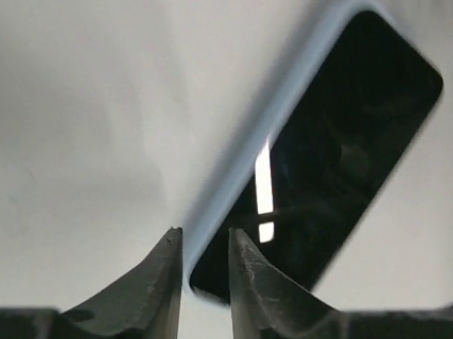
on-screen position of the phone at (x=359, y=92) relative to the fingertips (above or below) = above
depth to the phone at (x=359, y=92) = 190mm
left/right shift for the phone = 72mm right
